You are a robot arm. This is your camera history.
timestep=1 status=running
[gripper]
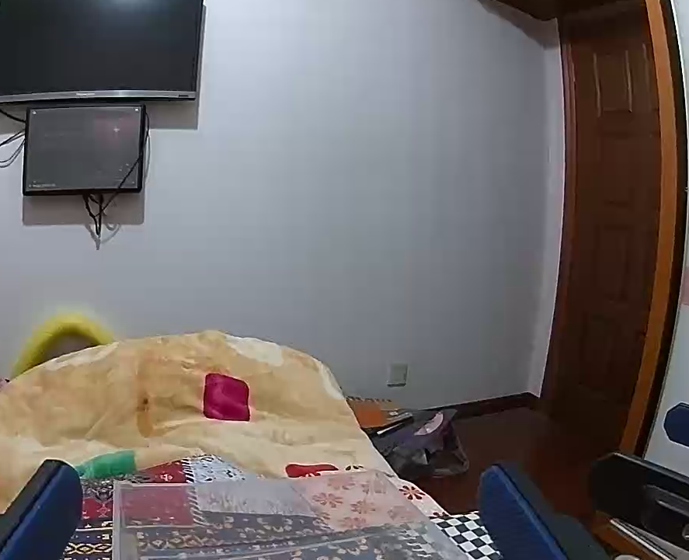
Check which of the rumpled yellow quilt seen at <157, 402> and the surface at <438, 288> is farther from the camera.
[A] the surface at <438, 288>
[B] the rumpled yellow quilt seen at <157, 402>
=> A
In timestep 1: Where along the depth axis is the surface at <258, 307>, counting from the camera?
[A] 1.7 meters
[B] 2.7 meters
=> A
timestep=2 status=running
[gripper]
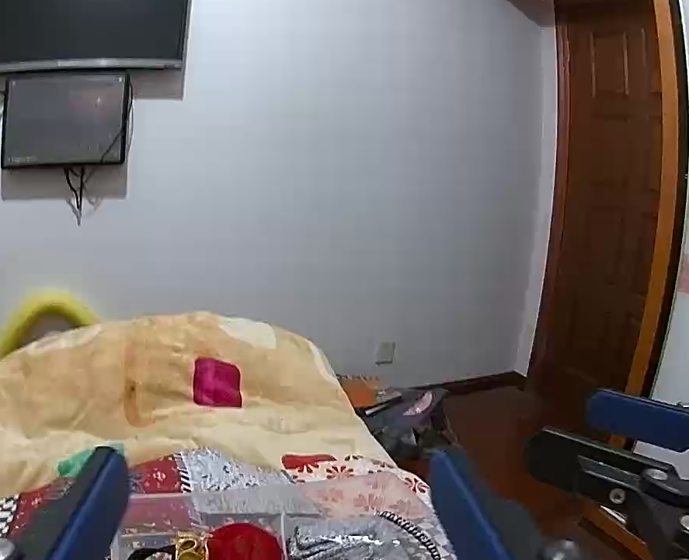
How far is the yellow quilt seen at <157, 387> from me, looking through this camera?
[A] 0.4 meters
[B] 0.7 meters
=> B
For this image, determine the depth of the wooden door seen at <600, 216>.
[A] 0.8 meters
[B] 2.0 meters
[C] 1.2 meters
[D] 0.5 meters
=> B
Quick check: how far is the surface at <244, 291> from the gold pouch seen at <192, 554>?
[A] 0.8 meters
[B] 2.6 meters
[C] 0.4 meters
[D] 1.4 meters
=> D
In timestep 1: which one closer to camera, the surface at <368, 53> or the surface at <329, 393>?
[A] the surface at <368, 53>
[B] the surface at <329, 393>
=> B
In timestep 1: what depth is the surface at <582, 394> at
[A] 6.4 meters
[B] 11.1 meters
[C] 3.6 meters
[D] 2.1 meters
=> D
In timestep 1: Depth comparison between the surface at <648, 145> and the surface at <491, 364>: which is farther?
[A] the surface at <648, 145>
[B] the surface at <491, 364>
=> B
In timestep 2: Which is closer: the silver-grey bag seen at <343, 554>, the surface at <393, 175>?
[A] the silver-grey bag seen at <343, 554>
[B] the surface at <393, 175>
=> A
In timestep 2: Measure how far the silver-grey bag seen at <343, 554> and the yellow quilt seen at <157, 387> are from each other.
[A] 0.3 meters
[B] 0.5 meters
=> B
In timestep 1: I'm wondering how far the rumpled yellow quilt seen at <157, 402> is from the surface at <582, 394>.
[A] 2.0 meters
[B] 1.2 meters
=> A
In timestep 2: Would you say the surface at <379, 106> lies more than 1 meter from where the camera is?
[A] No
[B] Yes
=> B
